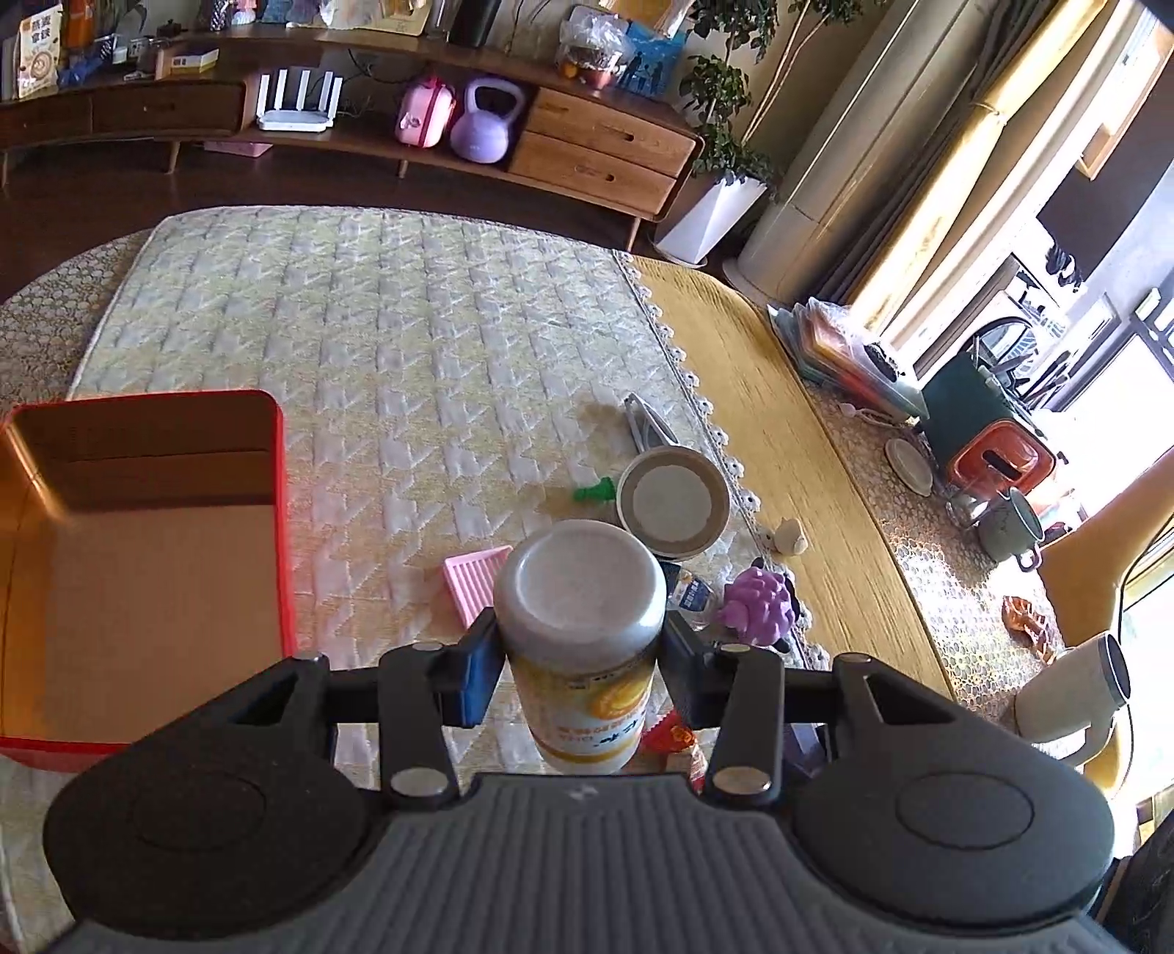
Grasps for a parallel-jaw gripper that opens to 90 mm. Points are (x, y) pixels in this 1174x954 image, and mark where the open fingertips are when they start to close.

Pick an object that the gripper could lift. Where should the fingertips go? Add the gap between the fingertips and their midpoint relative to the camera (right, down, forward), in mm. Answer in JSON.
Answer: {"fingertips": [[765, 514], [800, 573]], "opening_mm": 56, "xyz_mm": [162, 43, 418]}

